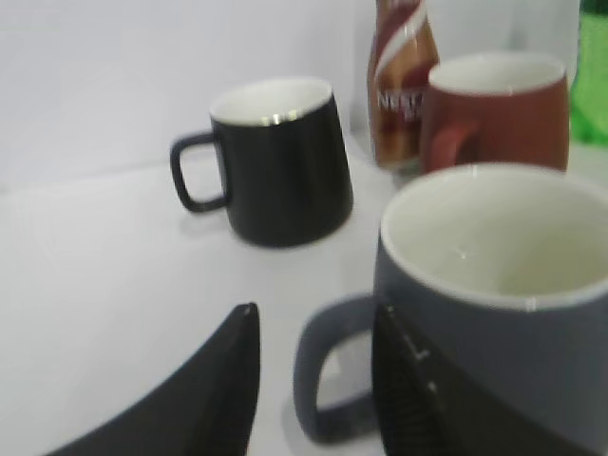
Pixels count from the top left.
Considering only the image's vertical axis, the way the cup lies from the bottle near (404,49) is down.
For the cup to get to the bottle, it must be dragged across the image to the right.
